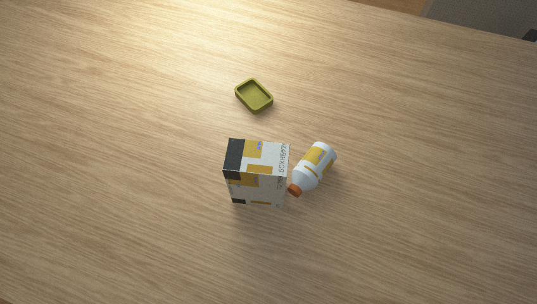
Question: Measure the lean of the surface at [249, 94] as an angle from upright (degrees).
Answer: About 90 deg.

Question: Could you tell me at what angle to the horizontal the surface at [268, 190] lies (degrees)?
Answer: About 90 deg.

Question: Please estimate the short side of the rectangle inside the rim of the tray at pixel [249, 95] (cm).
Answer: About 5 cm.

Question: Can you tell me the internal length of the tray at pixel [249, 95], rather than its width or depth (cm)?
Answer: About 8 cm.

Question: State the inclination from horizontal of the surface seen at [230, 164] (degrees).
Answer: About 0 deg.

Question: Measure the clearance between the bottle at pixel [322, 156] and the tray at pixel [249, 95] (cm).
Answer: About 16 cm.

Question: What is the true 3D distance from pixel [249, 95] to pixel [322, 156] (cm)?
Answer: About 27 cm.

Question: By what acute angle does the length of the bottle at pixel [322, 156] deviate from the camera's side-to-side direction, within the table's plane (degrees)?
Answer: About 52 deg.

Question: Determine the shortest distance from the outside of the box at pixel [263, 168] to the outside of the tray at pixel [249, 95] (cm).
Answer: About 17 cm.

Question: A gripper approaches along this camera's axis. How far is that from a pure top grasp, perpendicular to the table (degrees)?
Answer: About 28 deg.

